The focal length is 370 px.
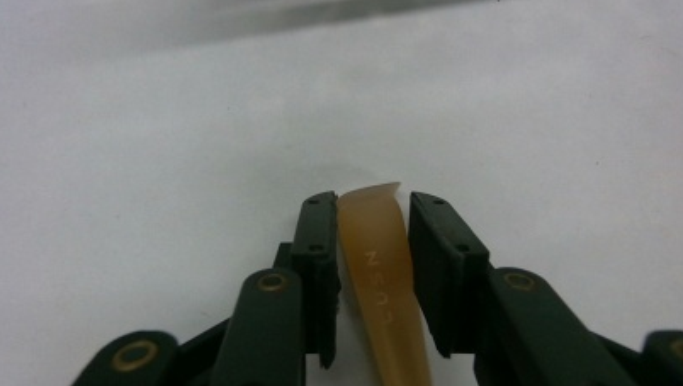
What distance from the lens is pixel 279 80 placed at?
115 millimetres

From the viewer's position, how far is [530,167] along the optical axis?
11.6 cm

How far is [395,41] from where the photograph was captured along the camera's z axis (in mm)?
118

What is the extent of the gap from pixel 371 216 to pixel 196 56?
0.246 ft

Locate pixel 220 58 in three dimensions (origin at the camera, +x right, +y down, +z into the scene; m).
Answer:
(-0.038, -0.042, 0.115)

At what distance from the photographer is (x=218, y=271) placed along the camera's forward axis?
0.108 metres

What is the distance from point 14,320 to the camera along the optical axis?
0.104 m

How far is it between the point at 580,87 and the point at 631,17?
1.22 inches

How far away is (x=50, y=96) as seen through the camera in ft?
0.365

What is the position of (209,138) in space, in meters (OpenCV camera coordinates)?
(-0.040, -0.016, 0.112)

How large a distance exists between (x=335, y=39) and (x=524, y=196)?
3.04 inches

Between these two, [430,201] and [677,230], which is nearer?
[430,201]

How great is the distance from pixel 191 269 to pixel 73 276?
0.033 metres

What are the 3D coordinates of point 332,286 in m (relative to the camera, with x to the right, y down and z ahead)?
(-0.002, 0.018, 0.071)

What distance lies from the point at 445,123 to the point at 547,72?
3.9 centimetres

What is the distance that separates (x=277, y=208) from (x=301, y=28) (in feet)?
0.189

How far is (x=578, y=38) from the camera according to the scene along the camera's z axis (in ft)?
0.398

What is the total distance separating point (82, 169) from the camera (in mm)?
109

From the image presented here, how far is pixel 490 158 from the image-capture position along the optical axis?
0.115 m

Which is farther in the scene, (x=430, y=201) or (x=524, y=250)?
(x=524, y=250)
